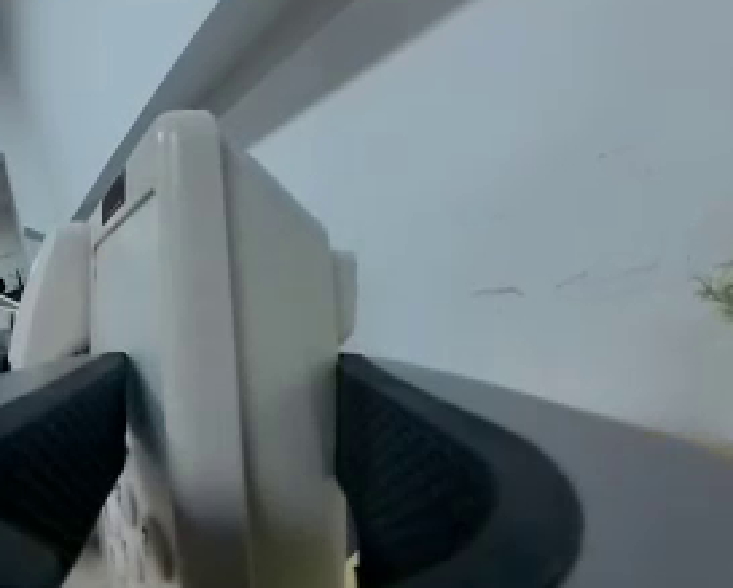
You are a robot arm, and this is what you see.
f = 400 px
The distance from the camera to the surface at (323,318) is 10 centimeters.
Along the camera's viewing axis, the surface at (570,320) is 53 centimeters out.
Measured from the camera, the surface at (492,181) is 51 centimeters away.
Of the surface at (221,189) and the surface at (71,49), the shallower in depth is the surface at (221,189).
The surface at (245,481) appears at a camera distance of 9 centimeters.
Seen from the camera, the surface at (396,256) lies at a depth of 66 centimeters.
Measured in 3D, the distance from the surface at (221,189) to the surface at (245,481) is 6 centimeters.
